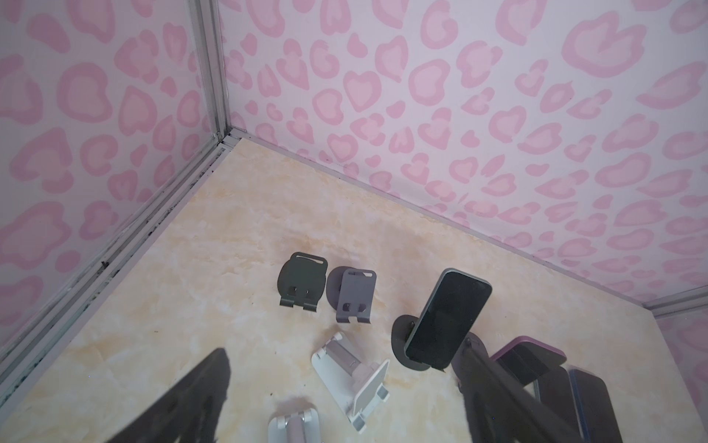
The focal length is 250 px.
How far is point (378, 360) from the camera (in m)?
0.403
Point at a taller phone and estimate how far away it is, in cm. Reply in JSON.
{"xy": [448, 316], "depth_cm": 34.5}
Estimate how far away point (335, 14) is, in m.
0.401
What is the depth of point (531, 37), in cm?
35.9
